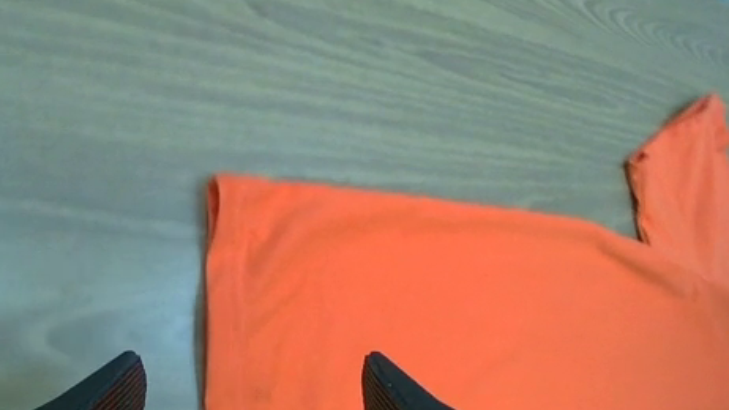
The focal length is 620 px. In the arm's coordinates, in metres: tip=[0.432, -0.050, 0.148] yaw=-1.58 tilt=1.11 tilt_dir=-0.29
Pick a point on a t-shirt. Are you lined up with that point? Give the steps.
T-shirt: pixel (613, 352)
Spot straight below the gripper: (110, 366)
Error right in the image ~ 0.356 m
Error up in the image ~ 0.011 m
Image right, in the arm's axes = (cos(yaw), sin(yaw)) = (cos(-1.58), sin(-1.58)) = (-0.009, -1.000)
Image up, in the arm's axes = (-sin(yaw), cos(yaw)) = (1.000, -0.009)
Move = error right * image right + error up * image up = 0.356 * (-0.009, -1.000) + 0.011 * (1.000, -0.009) = (0.008, -0.356) m
Goal = tip + move = (0.432, -0.050) + (0.008, -0.356) = (0.440, -0.406) m
Distance to move = sqrt(0.008**2 + (-0.356)**2) = 0.356 m
Lined up (within 0.02 m)? 0.356 >= 0.02, so no
